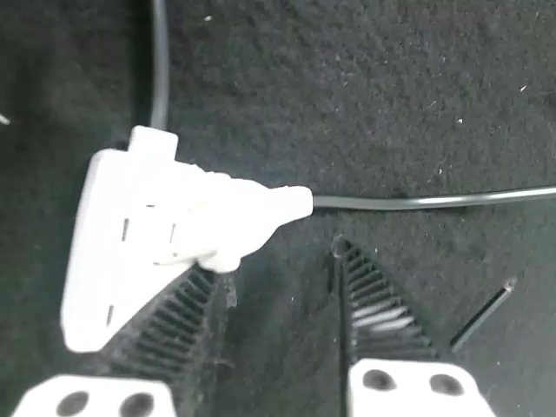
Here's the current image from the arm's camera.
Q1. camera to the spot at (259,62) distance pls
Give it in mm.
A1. Depth: 123 mm.

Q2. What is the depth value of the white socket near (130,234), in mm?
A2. The white socket near (130,234) sits about 102 mm away.

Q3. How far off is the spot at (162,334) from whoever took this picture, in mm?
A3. Roughly 89 mm.

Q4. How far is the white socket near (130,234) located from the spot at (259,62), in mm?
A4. Best guess: 65 mm.

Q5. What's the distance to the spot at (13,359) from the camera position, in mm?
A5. 106 mm from the camera.

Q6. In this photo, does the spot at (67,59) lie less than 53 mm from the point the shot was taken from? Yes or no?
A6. No

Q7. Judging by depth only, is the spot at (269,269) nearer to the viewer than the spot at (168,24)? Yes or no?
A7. No

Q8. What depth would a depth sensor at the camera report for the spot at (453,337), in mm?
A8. Estimated at 196 mm.

